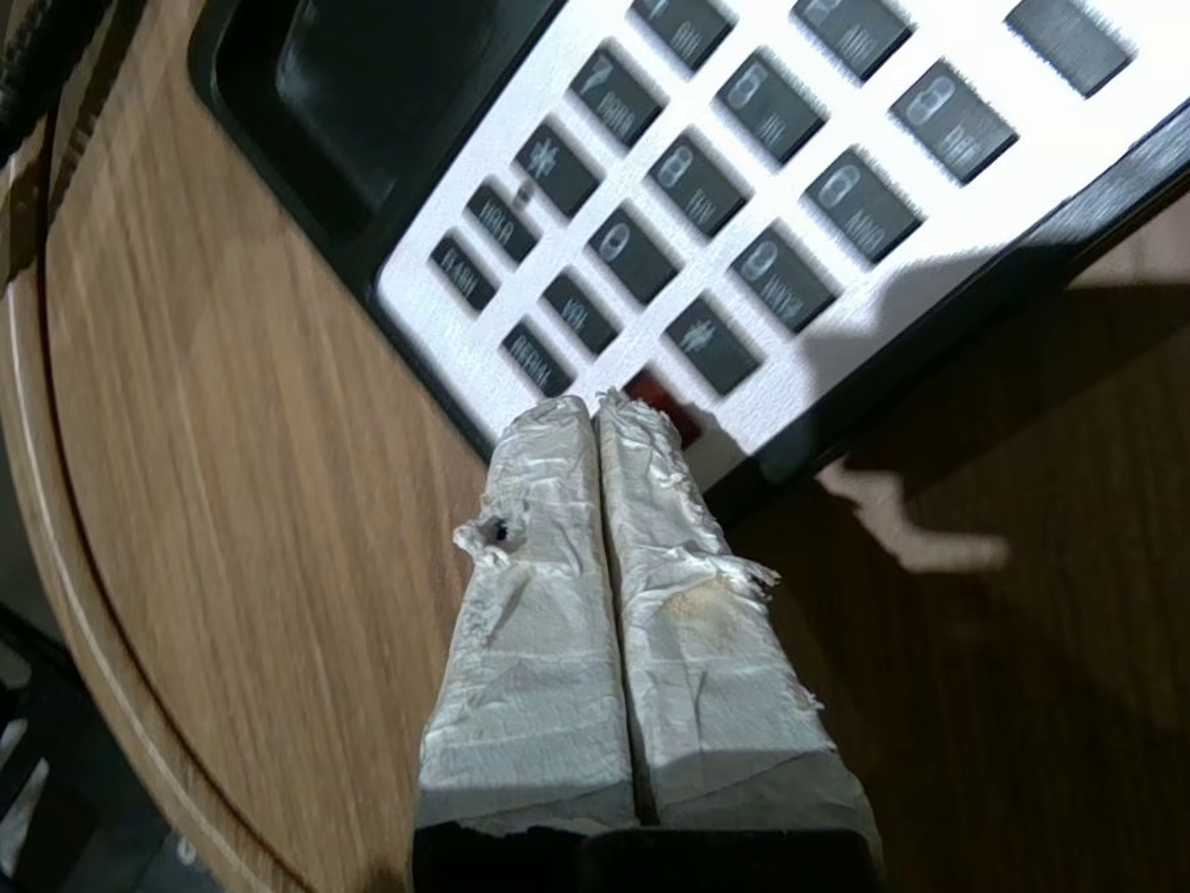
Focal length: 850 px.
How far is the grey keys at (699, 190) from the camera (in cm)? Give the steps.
True size ≈ 1.4 cm
Edge pixels: (665, 153), (727, 220)
Apparent size = √((727 − 665)² + (220 − 153)²) = 91 px
Depth = focal length × true size / apparent size = 850 × 1.4 / 91 = 13.1 cm
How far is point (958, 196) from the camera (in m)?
0.109
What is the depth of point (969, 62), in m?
0.104
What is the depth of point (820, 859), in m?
0.064
